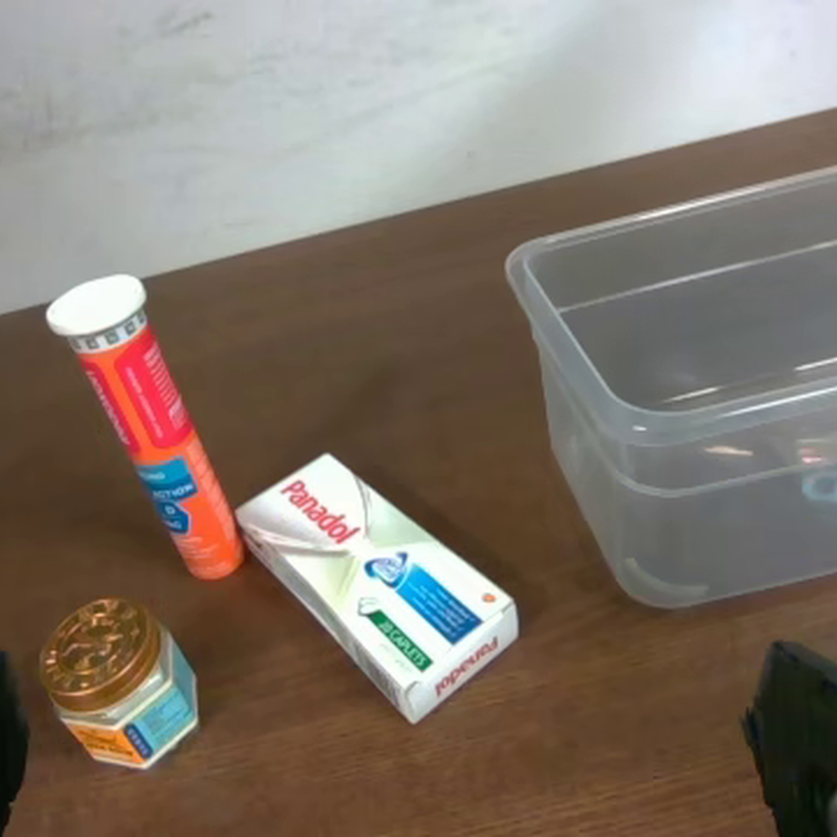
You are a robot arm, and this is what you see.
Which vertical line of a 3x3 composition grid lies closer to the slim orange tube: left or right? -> left
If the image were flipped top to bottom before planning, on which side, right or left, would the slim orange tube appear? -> left
